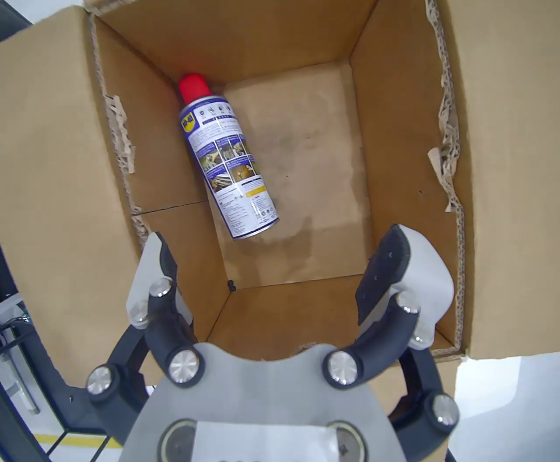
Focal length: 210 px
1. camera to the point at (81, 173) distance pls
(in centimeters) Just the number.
14.0
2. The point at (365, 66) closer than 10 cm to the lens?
No.
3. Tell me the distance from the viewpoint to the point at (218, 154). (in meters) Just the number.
0.223
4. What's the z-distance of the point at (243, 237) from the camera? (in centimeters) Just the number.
24.1
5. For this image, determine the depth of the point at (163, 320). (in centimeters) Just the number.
7.1
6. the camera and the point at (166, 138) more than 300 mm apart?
No.
